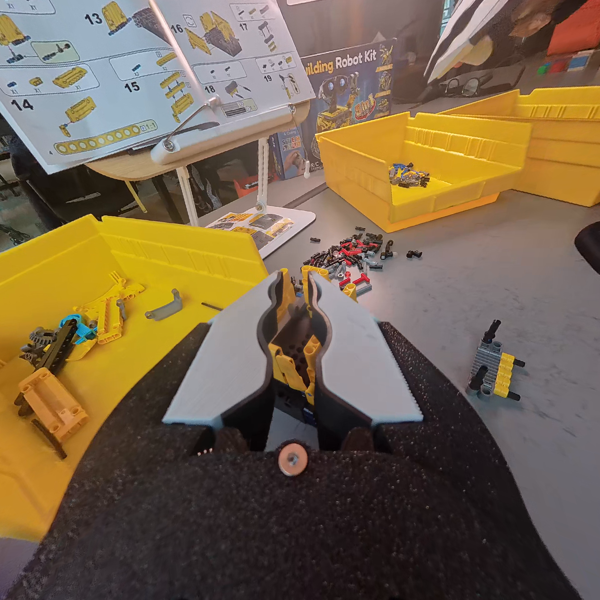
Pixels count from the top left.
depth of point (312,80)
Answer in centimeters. 55.0 centimeters
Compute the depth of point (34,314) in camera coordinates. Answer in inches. 12.1 inches
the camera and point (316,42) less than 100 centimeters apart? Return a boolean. True
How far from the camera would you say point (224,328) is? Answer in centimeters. 9.3 centimeters
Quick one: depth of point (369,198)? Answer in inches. 15.2 inches
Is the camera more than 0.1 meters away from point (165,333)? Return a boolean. True
